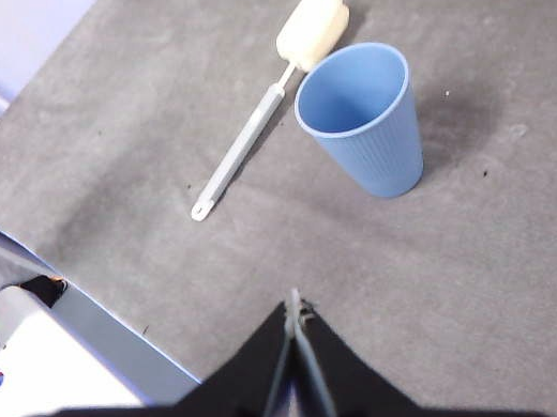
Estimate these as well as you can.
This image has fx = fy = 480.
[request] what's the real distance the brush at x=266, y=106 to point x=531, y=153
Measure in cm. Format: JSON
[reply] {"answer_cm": 25.9}
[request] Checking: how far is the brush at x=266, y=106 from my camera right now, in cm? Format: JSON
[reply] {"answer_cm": 50.8}
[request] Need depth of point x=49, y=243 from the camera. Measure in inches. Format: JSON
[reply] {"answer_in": 23.2}
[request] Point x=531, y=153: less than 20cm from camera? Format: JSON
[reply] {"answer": false}
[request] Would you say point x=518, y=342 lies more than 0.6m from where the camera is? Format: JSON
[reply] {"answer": false}
